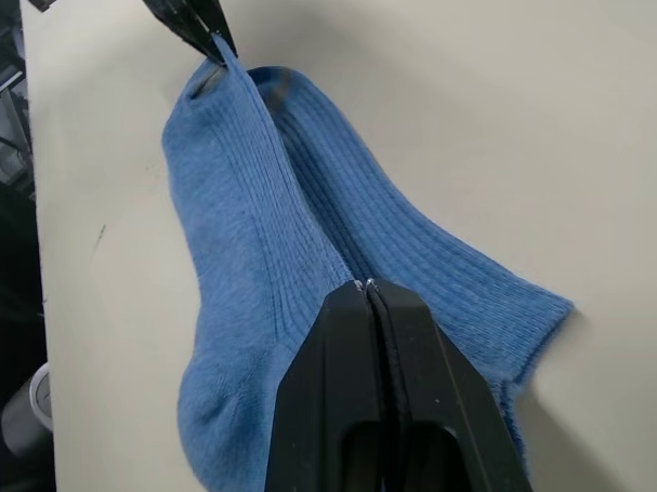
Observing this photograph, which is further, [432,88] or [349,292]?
[432,88]

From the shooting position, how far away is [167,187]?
23.5 centimetres

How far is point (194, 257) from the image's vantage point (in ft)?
0.59

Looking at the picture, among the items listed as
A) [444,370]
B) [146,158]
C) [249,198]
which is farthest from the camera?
[146,158]

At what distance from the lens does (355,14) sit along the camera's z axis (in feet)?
0.78

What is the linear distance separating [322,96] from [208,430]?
14.8cm

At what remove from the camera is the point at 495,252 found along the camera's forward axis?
13.9 cm

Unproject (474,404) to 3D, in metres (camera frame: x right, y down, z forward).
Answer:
(0.021, 0.023, 0.061)

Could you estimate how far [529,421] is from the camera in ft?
0.37

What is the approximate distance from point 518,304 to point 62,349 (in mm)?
215

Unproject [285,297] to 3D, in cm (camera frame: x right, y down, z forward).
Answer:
(-1.5, 1.8, 14.3)

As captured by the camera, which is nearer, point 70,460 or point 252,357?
point 252,357

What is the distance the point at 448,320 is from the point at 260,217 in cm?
8.3

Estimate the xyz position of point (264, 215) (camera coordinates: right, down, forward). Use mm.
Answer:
(-25, -12, 168)

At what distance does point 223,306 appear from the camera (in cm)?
15.6

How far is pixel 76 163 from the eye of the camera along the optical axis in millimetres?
293

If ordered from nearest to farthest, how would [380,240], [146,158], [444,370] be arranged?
1. [444,370]
2. [380,240]
3. [146,158]

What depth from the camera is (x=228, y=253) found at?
0.17 m

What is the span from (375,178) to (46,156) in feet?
0.92

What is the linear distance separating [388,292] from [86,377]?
0.583ft

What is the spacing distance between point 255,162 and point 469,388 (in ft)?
0.47

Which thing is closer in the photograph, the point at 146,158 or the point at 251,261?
the point at 251,261

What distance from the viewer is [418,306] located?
0.252 feet
